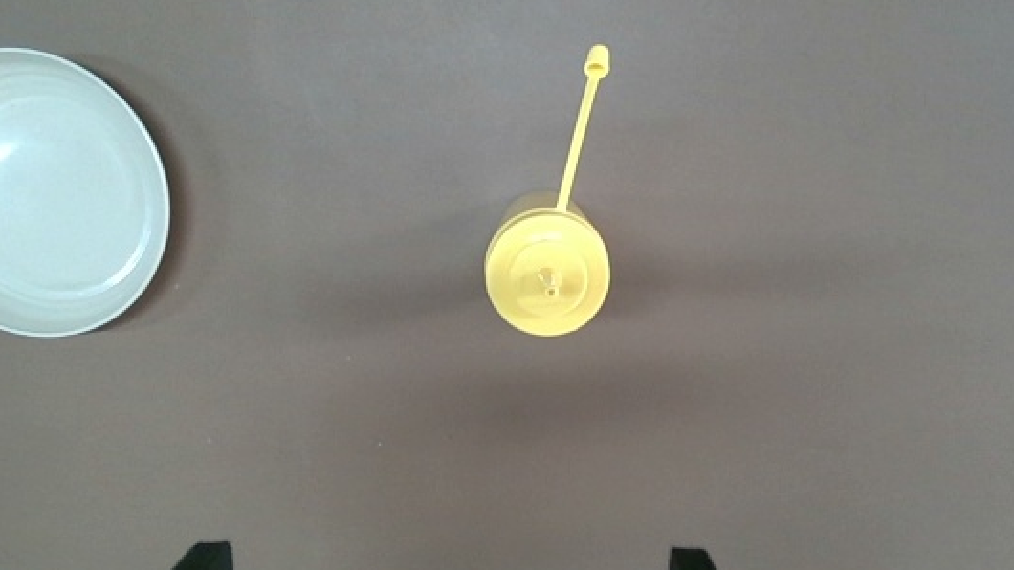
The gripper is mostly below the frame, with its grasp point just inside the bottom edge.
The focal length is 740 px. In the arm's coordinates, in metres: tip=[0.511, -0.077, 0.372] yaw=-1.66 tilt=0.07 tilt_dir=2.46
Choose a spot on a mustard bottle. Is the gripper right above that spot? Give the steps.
Mustard bottle: pixel (550, 270)
Where the gripper would land: (507, 286)
Gap right in the image ≈ 0.026 m
Gap up in the image ≈ 0.036 m
Image right, in the arm's axes = (cos(yaw), sin(yaw)) = (cos(-1.66), sin(-1.66)) = (-0.089, -0.996)
Image up, in the arm's axes = (-sin(yaw), cos(yaw)) = (0.996, -0.089)
Move = gap right × image right + gap up × image up = 0.026 × (-0.089, -0.996) + 0.036 × (0.996, -0.089) = (0.034, -0.029) m
Target = tip + move = (0.511, -0.077) + (0.034, -0.029) = (0.545, -0.106) m
Distance to move = √(0.034² + (-0.029)²) = 0.045 m
Lined up (within 0.02 m)? 0.045 ≥ 0.02, so no
